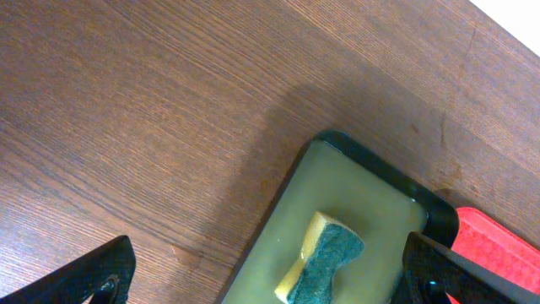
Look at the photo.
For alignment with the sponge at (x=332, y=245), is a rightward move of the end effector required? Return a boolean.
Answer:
true
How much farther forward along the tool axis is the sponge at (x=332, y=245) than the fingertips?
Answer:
Approx. 133 mm.
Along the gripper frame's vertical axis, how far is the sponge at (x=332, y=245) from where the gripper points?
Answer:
Down by 130 mm.
